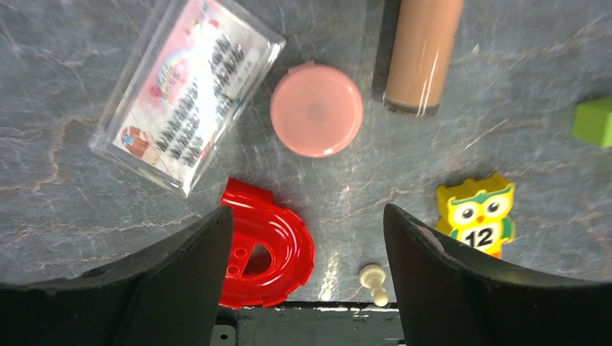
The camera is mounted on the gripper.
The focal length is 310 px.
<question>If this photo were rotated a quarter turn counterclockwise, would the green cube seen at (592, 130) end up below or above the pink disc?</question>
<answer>above</answer>
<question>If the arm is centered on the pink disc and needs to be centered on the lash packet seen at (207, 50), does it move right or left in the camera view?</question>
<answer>left</answer>
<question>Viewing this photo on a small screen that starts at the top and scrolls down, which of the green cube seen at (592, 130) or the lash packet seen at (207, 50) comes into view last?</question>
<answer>the green cube</answer>
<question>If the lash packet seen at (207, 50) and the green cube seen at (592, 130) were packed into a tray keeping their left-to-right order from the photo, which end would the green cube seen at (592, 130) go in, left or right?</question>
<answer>right</answer>
